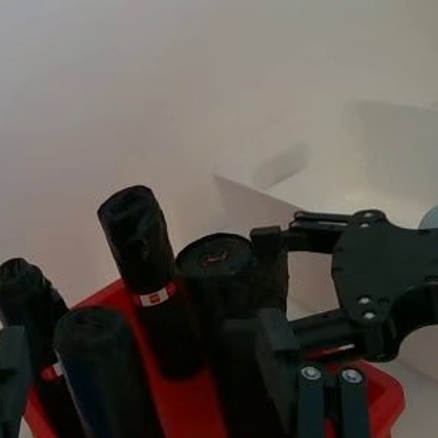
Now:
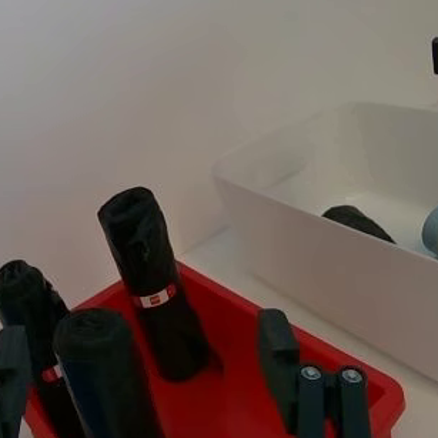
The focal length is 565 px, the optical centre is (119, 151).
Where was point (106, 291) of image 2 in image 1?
[105, 290]
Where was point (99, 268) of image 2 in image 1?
[99, 266]
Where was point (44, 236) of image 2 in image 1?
[44, 234]
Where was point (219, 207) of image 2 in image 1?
[218, 206]
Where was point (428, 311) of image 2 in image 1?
hidden
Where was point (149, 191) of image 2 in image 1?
[148, 190]
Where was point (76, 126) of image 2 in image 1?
[75, 124]
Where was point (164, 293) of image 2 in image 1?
[164, 291]
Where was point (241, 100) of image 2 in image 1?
[241, 99]
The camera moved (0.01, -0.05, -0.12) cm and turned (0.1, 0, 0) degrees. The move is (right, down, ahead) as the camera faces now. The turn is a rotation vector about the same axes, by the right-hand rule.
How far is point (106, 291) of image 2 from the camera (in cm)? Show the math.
In image 1: (105, 290)
Lens distortion: small
Without the rotation = (105, 290) rotated by (-0.1, 0, 0) degrees = (105, 291)
Parallax in x = 105 - 106 = -1 px, too small to triangulate
Depth ≈ 48.5 cm
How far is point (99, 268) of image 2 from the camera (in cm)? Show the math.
In image 1: (99, 266)
Lens distortion: small
Without the rotation = (99, 266) rotated by (-0.1, 0, 0) degrees = (99, 267)
Parallax in y = 267 - 268 = -1 px, too small to triangulate
Depth ≈ 58.8 cm
